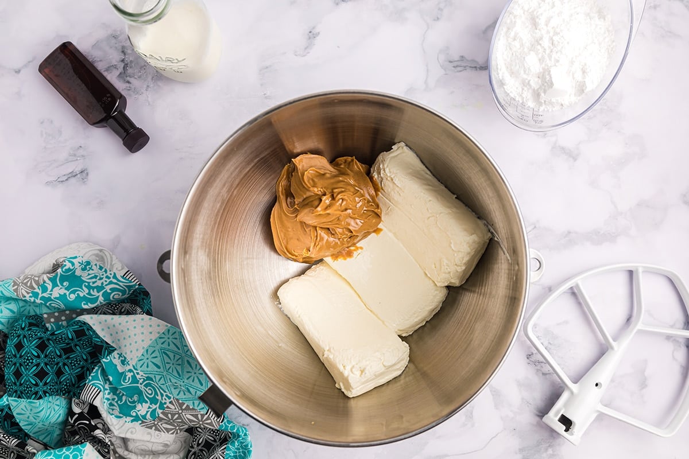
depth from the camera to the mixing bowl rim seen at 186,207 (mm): 421
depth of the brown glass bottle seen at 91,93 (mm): 498
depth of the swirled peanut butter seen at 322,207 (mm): 468
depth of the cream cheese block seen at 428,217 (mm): 463
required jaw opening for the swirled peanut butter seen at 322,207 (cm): 8.9
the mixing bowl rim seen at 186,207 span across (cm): 22.6
